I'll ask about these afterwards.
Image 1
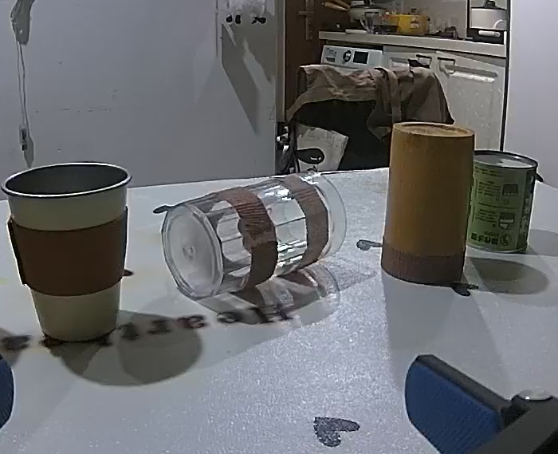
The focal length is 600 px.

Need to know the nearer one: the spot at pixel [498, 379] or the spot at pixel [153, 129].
Of the spot at pixel [498, 379] and the spot at pixel [153, 129], nearest the camera position is the spot at pixel [498, 379].
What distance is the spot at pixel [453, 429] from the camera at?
The range from the camera to the spot at pixel [453, 429] is 12.1cm.
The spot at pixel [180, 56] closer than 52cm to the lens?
Nope
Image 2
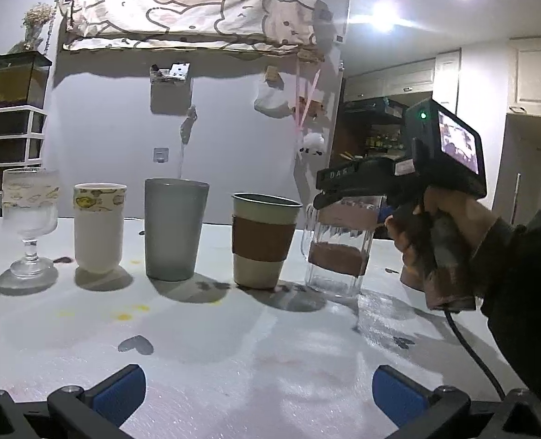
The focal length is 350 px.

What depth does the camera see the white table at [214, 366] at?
The range from the camera to the white table at [214, 366] is 22.7cm.
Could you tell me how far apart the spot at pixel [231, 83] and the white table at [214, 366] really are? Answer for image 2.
The straight-line distance between the spot at pixel [231, 83] and the white table at [214, 366] is 117.0cm.
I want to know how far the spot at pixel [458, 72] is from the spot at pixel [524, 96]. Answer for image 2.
Taking depth into account, the spot at pixel [458, 72] and the spot at pixel [524, 96] are 60.0cm apart.
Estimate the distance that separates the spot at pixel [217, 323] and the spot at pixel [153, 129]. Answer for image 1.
The direct distance between the spot at pixel [217, 323] and the spot at pixel [153, 129] works out to 92.9cm.
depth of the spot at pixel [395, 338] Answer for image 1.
The photo places the spot at pixel [395, 338] at a depth of 38.0cm.
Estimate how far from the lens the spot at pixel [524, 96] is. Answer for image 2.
In camera coordinates, the spot at pixel [524, 96] has a depth of 138.7cm.
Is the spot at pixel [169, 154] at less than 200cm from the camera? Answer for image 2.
Yep
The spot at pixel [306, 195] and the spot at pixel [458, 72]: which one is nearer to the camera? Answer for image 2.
Depth-wise, of the spot at pixel [306, 195] and the spot at pixel [458, 72], the nearer is the spot at pixel [306, 195].
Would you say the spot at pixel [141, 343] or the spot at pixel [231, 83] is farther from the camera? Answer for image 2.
Seen from the camera, of the spot at pixel [141, 343] and the spot at pixel [231, 83] the further one is the spot at pixel [231, 83].
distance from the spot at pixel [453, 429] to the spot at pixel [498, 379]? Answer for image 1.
A string stretched from the spot at pixel [453, 429] to the spot at pixel [498, 379] would measure 23.5cm.
